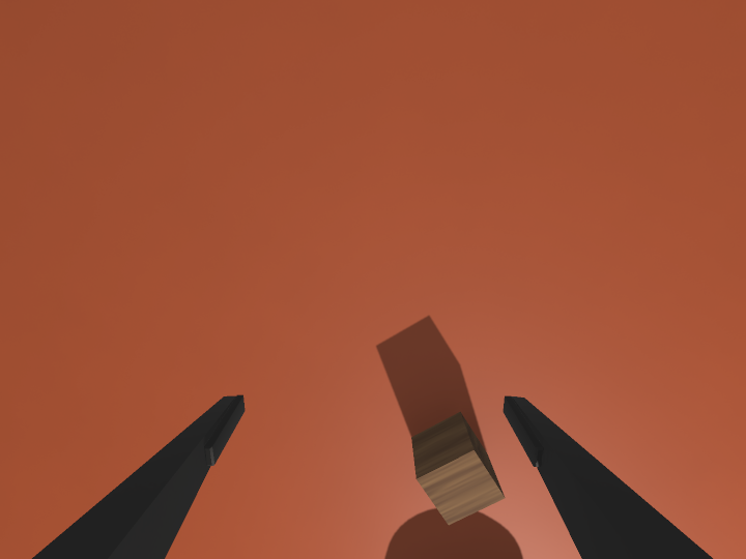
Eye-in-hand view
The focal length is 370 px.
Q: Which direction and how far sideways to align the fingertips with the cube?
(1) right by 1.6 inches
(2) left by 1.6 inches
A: 1
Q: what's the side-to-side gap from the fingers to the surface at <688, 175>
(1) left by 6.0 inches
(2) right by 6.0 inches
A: 2
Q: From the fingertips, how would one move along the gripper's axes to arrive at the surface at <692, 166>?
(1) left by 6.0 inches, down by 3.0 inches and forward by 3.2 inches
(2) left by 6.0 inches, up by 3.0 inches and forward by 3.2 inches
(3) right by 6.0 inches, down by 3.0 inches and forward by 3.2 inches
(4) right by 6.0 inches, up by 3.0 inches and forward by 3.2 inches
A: 4
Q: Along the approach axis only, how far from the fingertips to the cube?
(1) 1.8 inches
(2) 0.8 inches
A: 1
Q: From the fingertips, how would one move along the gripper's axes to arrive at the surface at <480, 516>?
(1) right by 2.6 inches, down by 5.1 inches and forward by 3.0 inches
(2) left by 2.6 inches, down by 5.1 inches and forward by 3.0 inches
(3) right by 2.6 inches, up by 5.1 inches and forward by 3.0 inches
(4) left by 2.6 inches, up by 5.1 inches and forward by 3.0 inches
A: 1
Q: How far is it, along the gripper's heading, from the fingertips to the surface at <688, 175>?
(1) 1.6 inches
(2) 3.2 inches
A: 2
